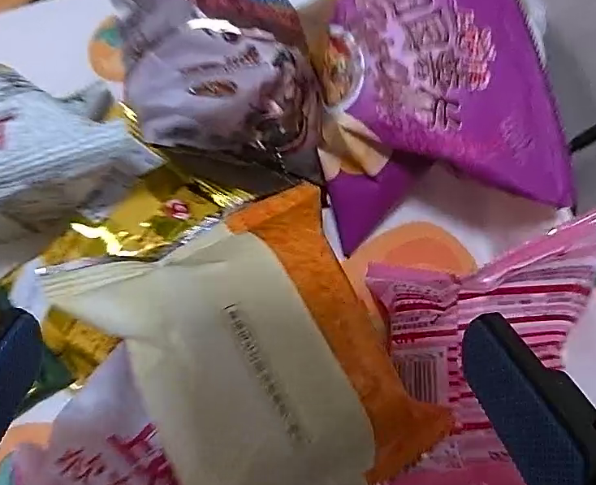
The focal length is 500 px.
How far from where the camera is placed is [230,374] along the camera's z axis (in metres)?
0.13

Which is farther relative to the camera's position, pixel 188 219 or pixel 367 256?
pixel 367 256

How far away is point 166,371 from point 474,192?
178 mm

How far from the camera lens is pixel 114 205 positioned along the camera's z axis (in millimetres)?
166

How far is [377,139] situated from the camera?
175mm

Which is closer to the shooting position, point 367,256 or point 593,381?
point 593,381

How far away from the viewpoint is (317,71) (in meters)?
0.18

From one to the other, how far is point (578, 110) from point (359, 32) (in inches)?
27.71

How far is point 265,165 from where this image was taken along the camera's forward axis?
6.90 inches

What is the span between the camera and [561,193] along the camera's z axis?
0.555 ft

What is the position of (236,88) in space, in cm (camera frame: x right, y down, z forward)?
(-1.9, -4.9, 15.4)

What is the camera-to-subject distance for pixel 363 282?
22.1 cm

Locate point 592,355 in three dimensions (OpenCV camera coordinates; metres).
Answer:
(0.119, 0.049, 0.173)

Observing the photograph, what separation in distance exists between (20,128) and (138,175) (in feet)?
0.14

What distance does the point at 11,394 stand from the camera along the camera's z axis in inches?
3.35

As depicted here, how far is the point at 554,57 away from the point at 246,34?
29.35 inches

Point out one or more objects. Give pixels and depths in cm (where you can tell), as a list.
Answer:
- gold packet (124, 228): 16.5 cm
- pink striped packet (538, 297): 17.2 cm
- silver-grey bag (222, 66): 15.4 cm
- cream-and-orange packet (278, 366)
- purple bag (449, 82): 16.8 cm

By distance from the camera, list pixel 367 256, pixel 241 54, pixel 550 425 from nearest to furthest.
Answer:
pixel 550 425 < pixel 241 54 < pixel 367 256
